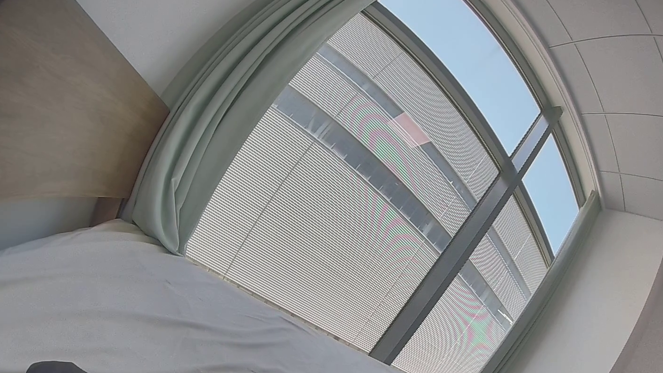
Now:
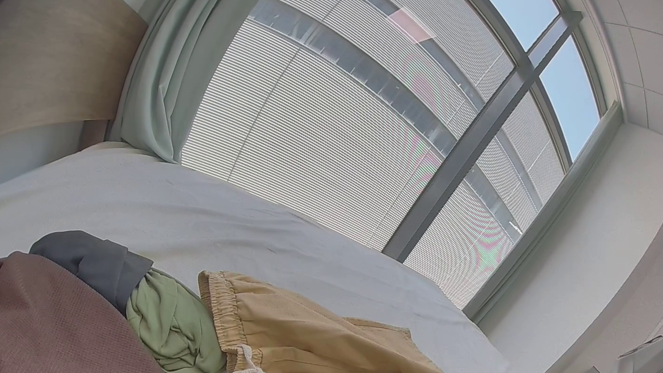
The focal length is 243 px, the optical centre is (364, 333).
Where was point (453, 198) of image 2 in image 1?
[447, 291]
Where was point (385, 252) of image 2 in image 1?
[377, 348]
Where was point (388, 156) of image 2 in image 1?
[383, 255]
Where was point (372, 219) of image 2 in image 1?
[366, 314]
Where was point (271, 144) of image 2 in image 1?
[273, 240]
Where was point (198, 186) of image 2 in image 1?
[196, 283]
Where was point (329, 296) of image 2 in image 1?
out of view
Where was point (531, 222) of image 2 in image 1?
[522, 309]
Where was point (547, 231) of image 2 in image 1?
[538, 317]
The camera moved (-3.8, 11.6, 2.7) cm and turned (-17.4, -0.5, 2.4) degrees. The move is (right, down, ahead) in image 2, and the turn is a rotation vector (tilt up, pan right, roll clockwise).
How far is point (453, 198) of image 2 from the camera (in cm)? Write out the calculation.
Same point in image 1: (447, 291)
Lens distortion: too large to triangulate
Estimated depth ≈ 136.2 cm
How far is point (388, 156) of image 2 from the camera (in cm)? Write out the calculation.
Same point in image 1: (383, 255)
Lens distortion: too large to triangulate
Estimated depth ≈ 113.5 cm
